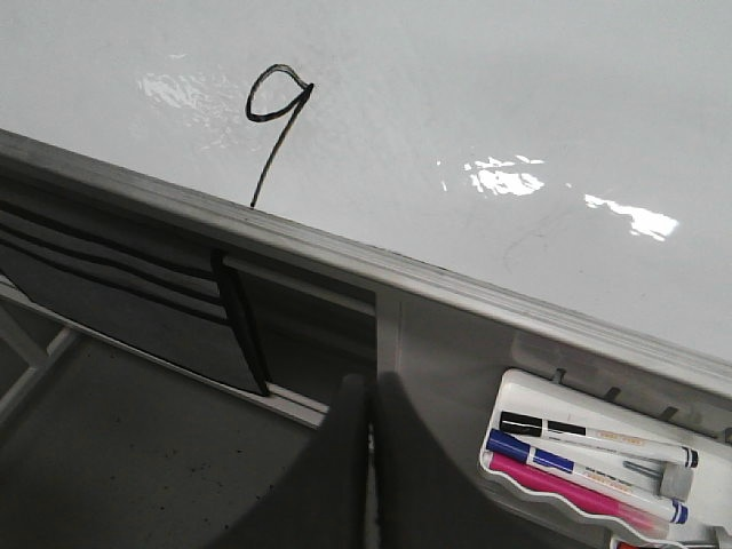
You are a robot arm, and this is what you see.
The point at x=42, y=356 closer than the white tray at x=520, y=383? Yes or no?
No.
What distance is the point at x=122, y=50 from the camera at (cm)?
About 37.7 cm.
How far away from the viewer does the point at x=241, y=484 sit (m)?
About 1.081 m.
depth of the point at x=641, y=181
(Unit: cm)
About 29.3 cm.
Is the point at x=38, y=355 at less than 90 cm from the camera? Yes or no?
No.
